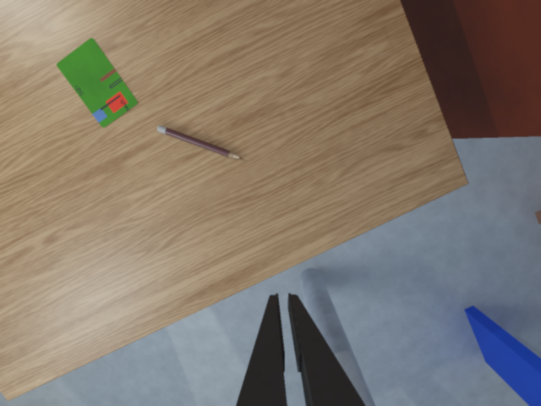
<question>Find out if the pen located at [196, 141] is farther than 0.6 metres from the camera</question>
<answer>No</answer>
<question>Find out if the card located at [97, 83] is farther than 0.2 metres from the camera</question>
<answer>Yes</answer>
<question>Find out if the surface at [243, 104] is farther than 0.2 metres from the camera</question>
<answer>Yes</answer>
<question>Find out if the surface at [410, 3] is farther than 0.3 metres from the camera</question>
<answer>Yes</answer>
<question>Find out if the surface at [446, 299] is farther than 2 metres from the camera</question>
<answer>No</answer>
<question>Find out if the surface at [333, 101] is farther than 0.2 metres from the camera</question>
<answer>Yes</answer>
